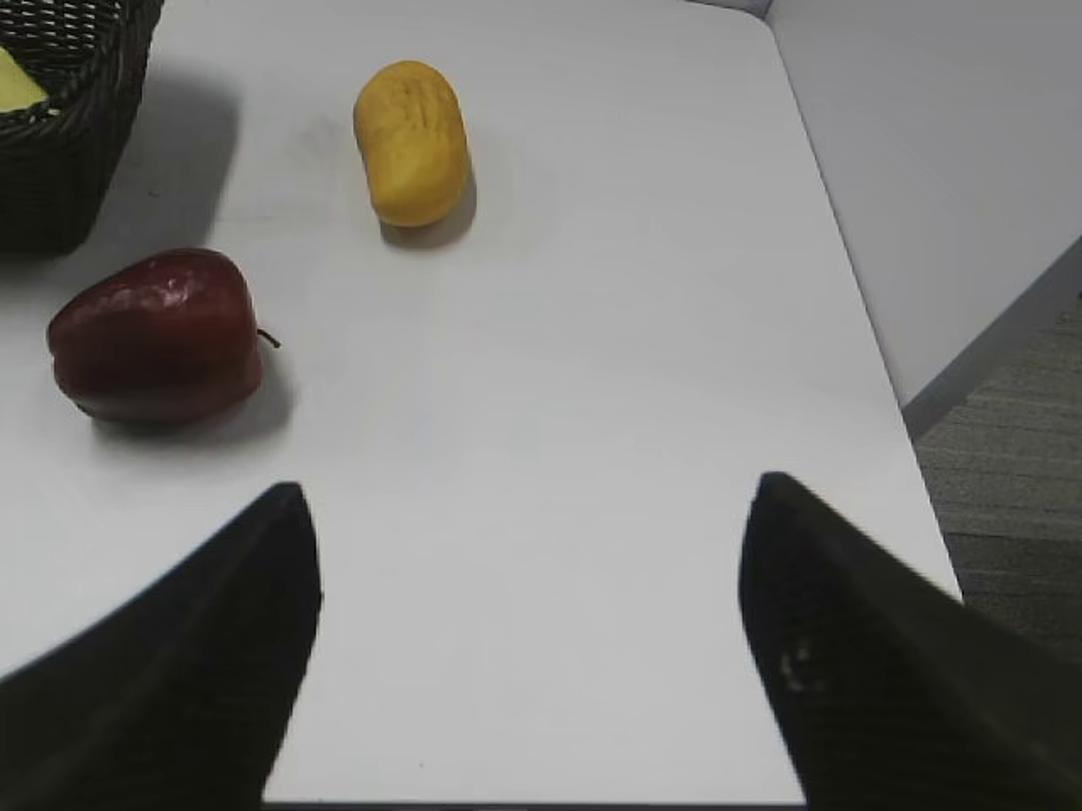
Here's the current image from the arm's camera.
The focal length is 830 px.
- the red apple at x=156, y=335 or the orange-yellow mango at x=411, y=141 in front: red apple
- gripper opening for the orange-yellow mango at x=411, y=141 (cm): 6.4
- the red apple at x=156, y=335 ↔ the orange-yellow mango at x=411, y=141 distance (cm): 19.3
